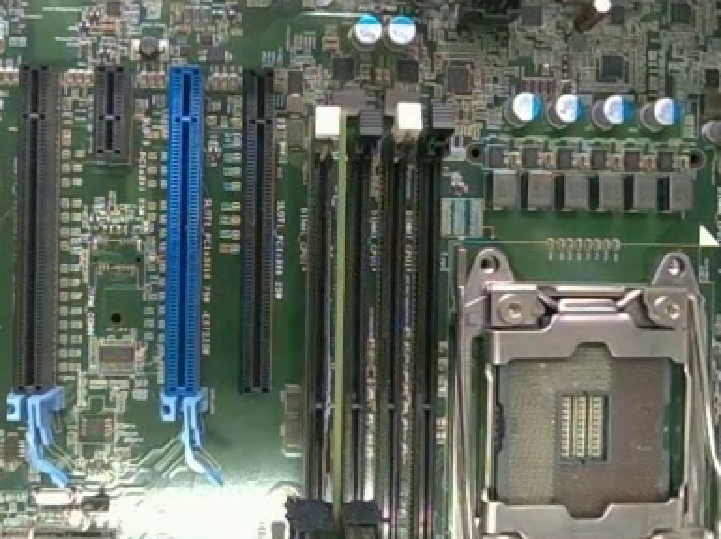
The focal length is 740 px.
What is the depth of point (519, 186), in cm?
21.3
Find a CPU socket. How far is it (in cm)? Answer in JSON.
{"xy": [585, 451], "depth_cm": 21.4}
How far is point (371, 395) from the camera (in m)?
0.212
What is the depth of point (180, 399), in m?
0.202
